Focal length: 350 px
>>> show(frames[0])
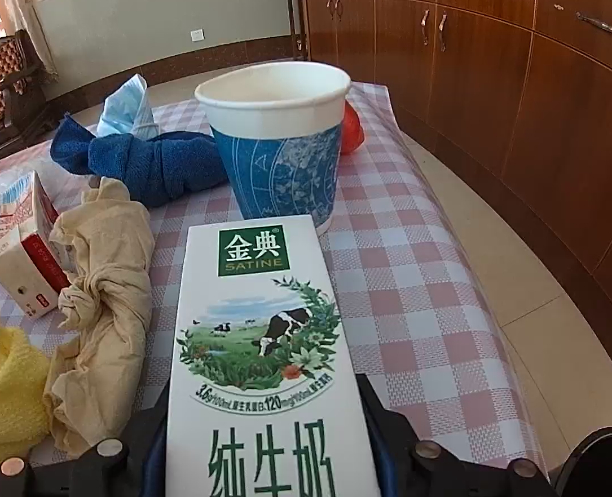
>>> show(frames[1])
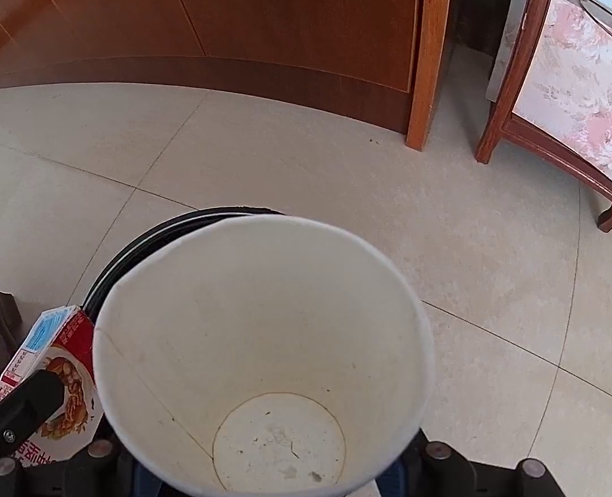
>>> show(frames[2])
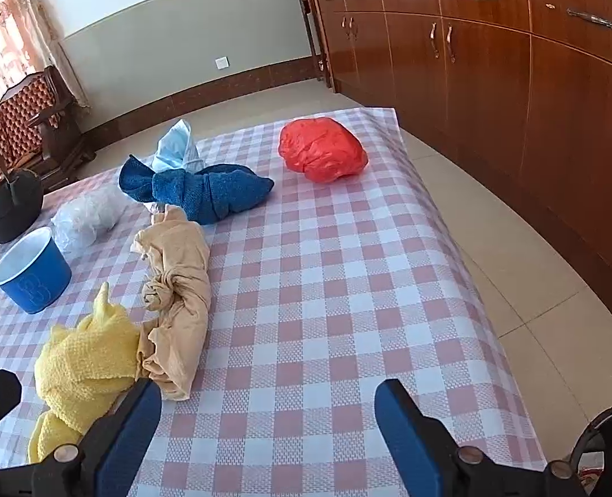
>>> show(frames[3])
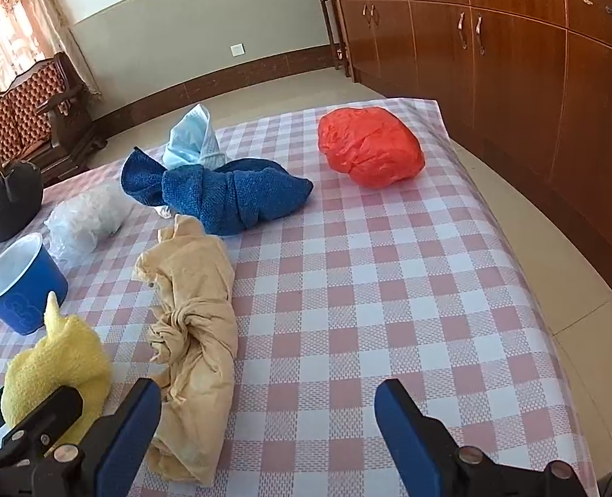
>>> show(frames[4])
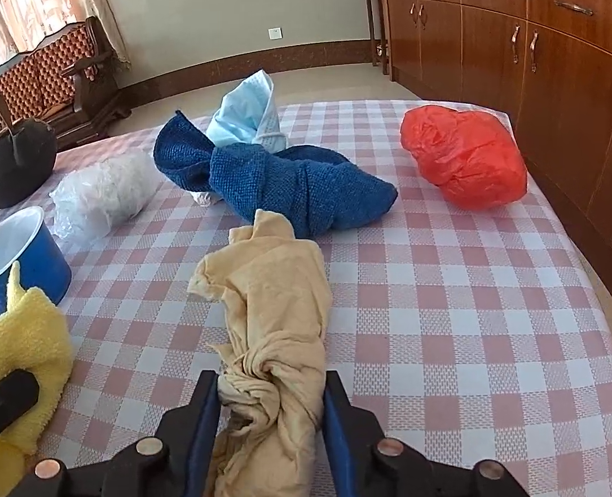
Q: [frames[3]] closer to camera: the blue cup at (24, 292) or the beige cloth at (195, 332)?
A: the beige cloth
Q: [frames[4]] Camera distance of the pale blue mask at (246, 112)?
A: about 209mm
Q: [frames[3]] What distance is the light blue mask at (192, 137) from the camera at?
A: about 263mm
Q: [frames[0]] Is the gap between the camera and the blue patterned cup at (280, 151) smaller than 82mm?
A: no
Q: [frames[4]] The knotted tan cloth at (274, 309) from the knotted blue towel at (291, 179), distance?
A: about 77mm
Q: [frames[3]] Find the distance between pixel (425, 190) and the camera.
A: about 249mm
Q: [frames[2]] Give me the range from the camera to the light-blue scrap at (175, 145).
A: about 317mm
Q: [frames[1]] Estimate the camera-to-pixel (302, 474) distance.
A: about 110mm
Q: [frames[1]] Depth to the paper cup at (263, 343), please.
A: about 114mm
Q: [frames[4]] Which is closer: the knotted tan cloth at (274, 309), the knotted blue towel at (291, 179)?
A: the knotted tan cloth
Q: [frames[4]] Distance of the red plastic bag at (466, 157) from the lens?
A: about 169mm
